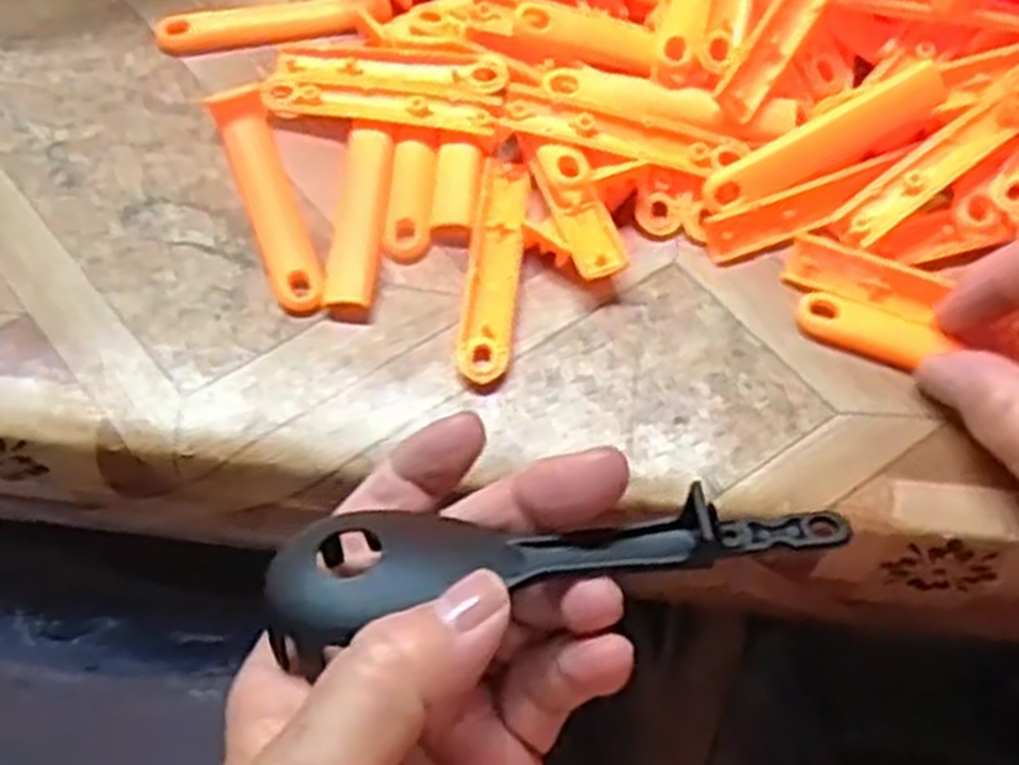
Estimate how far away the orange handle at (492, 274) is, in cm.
31.8
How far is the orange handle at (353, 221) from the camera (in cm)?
32.4
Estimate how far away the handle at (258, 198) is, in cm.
32.6
